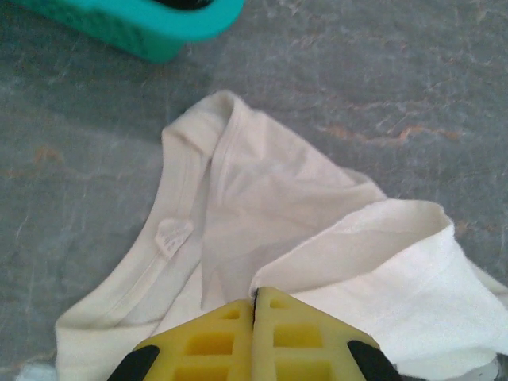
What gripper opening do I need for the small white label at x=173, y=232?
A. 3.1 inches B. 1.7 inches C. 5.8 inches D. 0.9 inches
D
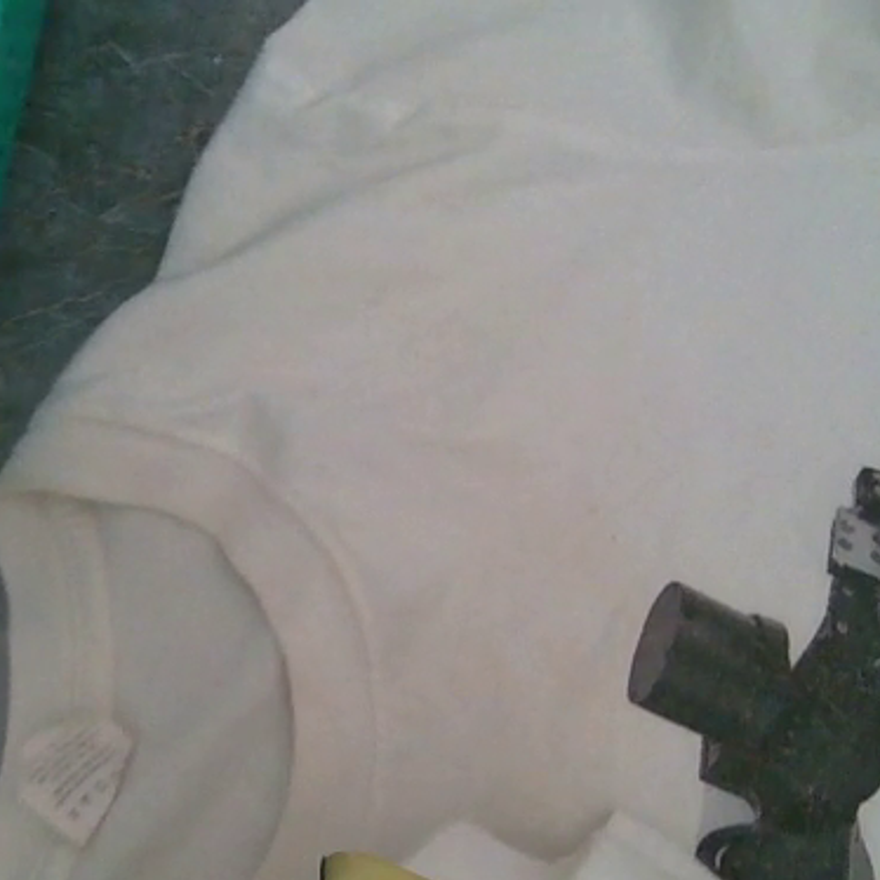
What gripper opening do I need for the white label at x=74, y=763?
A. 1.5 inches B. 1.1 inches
B
